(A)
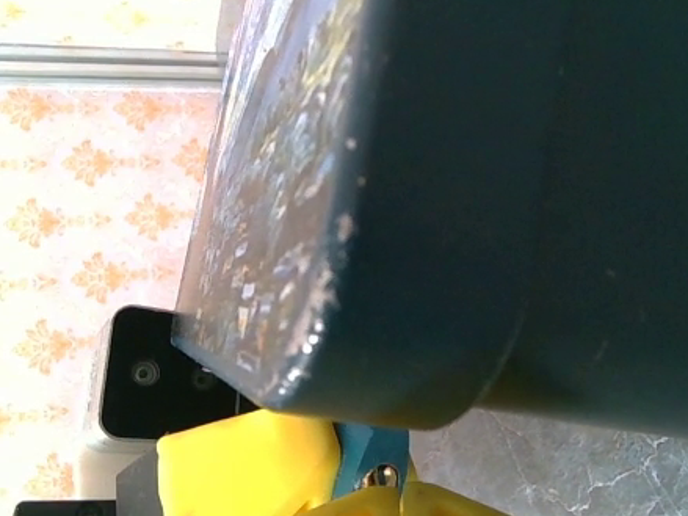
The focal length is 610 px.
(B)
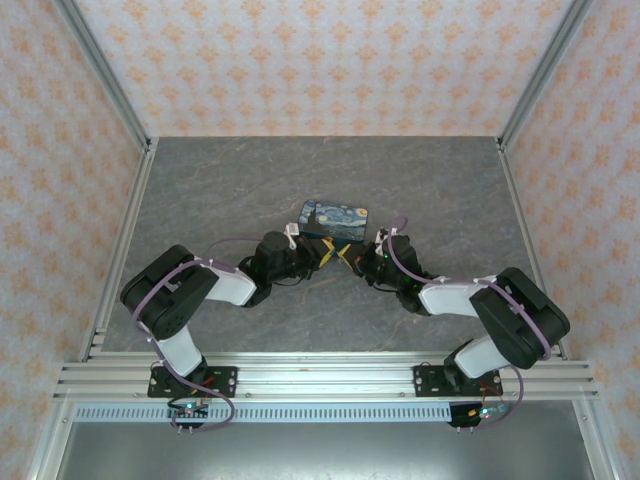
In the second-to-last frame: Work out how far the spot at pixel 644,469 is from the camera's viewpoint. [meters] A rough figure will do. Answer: 0.15 m
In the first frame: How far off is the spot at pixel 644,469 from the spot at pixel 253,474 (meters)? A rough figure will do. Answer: 0.10 m
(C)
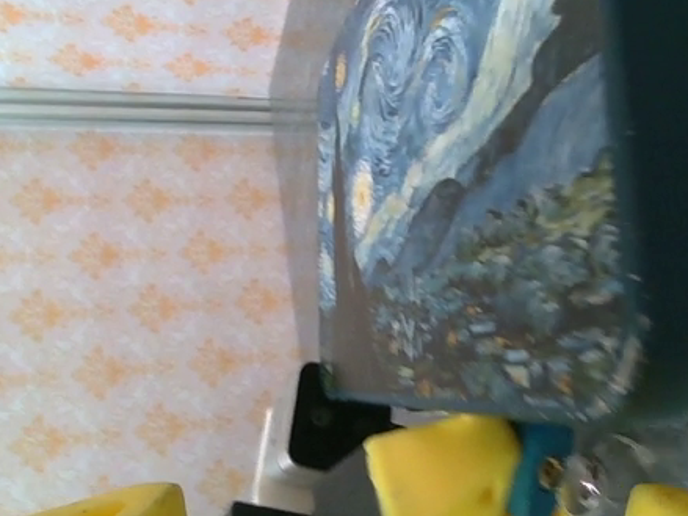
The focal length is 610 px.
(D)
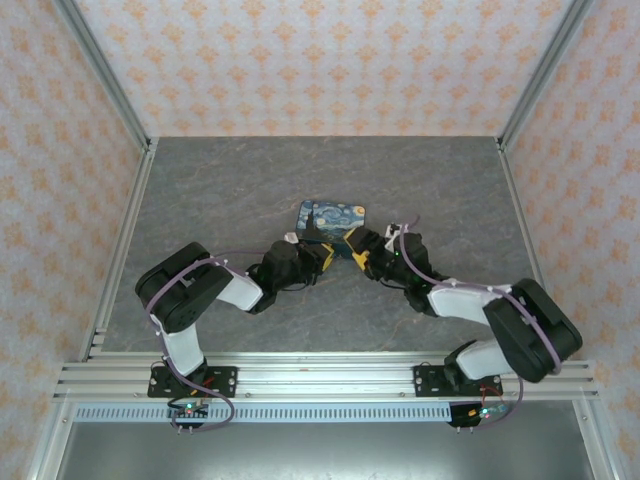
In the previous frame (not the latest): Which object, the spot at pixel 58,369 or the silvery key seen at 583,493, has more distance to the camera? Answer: the spot at pixel 58,369
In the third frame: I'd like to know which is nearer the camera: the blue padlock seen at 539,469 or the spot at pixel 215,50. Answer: the blue padlock seen at 539,469
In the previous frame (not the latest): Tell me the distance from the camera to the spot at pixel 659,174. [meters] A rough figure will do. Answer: 0.08 m
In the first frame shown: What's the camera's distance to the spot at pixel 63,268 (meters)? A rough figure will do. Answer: 0.72 m
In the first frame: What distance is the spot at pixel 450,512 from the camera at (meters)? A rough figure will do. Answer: 0.08 m
